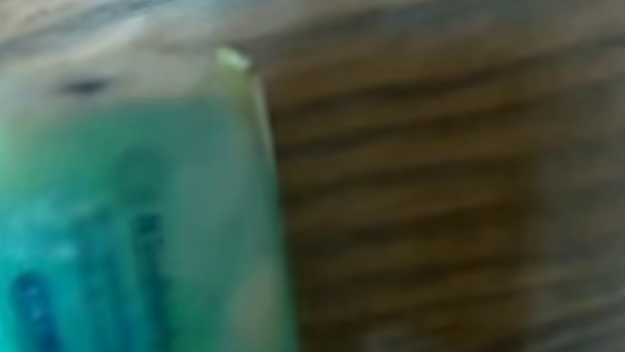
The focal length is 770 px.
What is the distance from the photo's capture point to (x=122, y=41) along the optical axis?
0.334 ft

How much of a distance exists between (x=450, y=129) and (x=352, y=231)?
1.9 cm

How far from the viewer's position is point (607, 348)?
0.349ft

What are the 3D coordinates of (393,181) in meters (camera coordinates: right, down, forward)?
(0.011, 0.001, 0.104)

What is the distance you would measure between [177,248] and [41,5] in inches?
2.34

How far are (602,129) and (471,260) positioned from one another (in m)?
0.024

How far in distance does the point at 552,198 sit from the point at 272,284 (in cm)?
5.4

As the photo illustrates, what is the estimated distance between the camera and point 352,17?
0.100 meters

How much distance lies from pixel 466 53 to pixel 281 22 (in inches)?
0.95

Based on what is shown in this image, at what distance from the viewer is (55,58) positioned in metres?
0.103

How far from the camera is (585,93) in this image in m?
0.100

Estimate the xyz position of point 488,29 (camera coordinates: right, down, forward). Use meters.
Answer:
(0.022, -0.019, 0.099)

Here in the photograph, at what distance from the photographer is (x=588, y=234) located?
0.103 metres

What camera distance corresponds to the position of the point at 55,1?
101mm

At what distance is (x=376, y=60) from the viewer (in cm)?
10.0

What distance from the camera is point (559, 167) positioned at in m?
0.102

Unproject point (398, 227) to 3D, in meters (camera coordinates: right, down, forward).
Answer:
(0.011, 0.007, 0.105)
